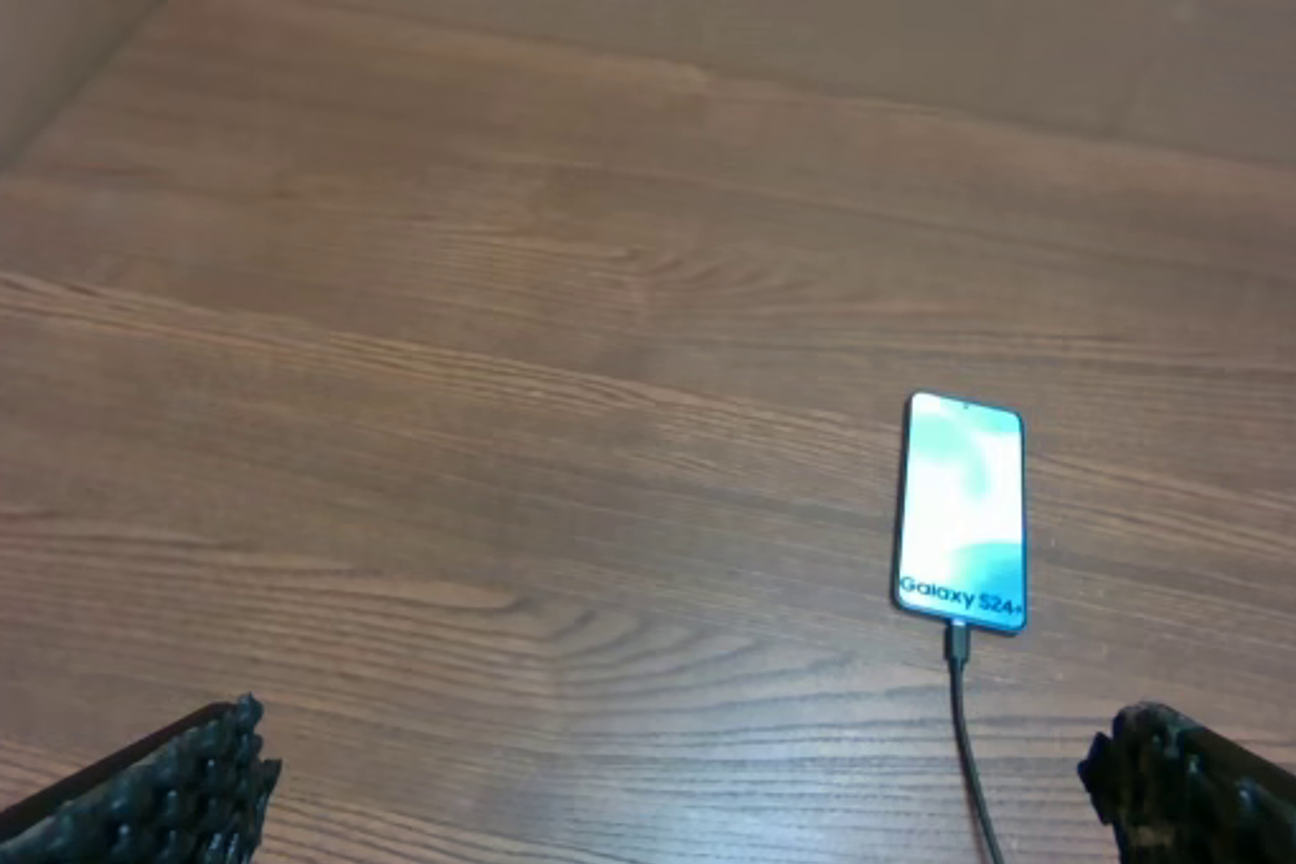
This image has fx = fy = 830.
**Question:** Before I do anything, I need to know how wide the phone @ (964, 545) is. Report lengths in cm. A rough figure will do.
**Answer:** 8

